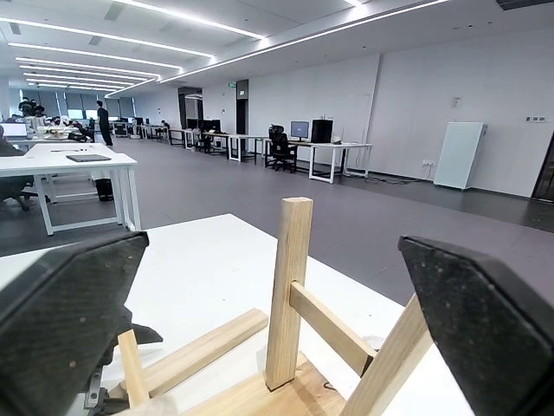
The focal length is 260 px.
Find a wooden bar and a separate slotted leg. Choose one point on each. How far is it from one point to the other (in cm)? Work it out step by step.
Wooden bar: pixel (358, 354), depth ≈ 21.3 cm
Separate slotted leg: pixel (409, 341), depth ≈ 16.9 cm
Gap across the image ≈ 3.6 cm
Depth gap = 21.3 - 16.9 = 4.4 cm
Straight-line distance = sqrt(gap across the image^2 + depth gap^2) = sqrt(3.6^2 + 4.4^2) = 5.7 cm
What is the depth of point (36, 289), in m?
0.052
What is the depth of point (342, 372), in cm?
33.9
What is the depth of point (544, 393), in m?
0.045
